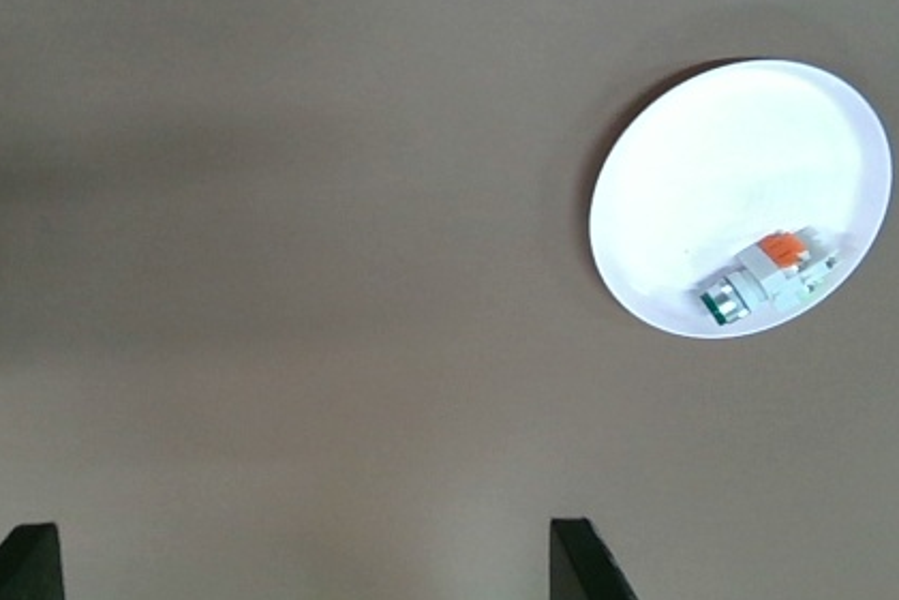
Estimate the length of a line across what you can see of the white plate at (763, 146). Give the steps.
Real size ≈ 18.7 cm
Opposite edges: (629, 310), (851, 87)
Size in the image = √((851 − 629)² + (310 − 87)²) = 315 px
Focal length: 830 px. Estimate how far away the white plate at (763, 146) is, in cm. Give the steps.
Distance = focal length × real size ÷ size in the image = 830 × 18.7 ÷ 315 = 49.3 cm
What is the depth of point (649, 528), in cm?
64.0
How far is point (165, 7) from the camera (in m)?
0.473
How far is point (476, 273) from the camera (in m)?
0.546
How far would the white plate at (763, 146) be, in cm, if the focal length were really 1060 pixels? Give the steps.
Distance = focal length × real size ÷ size in the image = 1060 × 18.7 ÷ 315 = 62.9 cm
